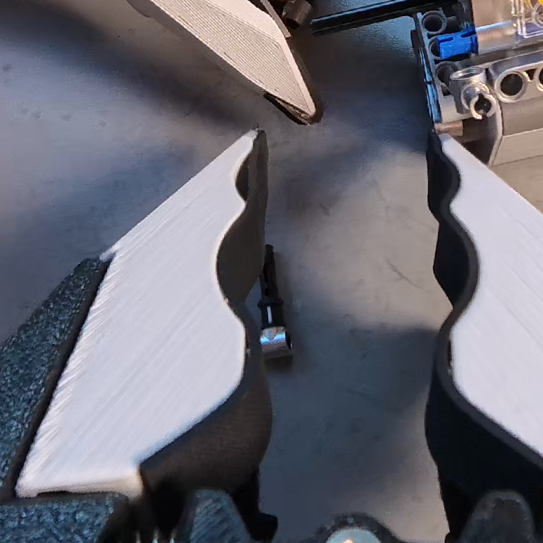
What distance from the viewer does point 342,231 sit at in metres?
0.16

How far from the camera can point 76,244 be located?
0.18 m

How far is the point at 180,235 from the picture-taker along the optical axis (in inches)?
4.06

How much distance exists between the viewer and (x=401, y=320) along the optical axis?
15.6 centimetres

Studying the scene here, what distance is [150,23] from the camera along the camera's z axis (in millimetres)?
194

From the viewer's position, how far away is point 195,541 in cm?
6.2

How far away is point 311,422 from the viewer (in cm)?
15.7

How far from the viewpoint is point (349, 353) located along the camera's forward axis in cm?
15.8
